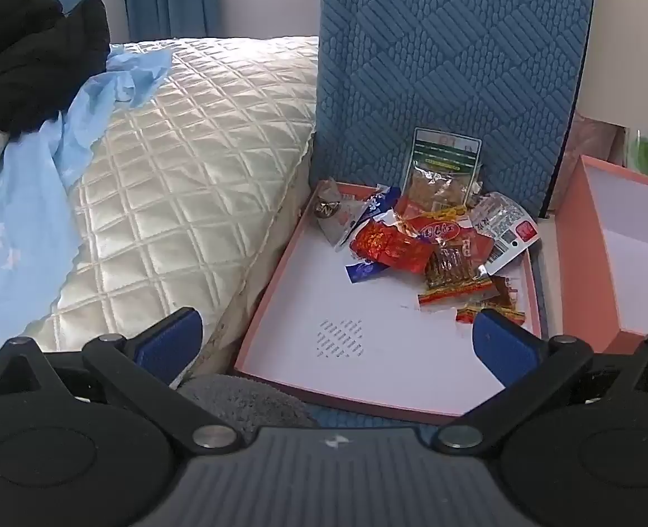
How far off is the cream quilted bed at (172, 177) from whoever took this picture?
It's roughly 0.459 m from the lens.
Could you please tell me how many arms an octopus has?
An octopus has eight arms.
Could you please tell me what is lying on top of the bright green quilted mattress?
The mattress is cream; light blue and black fabric.
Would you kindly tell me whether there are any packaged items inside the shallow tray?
Yes, there is a pile of colourful packets at the far end of the tray.
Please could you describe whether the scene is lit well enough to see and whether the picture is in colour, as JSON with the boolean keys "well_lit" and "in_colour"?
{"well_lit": true, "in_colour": true}
